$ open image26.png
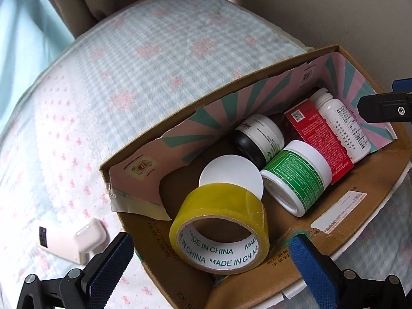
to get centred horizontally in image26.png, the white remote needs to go right.
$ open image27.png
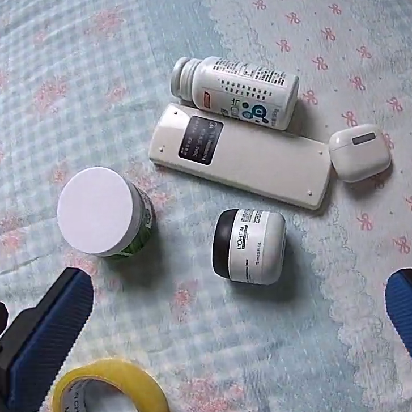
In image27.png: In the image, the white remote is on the right.
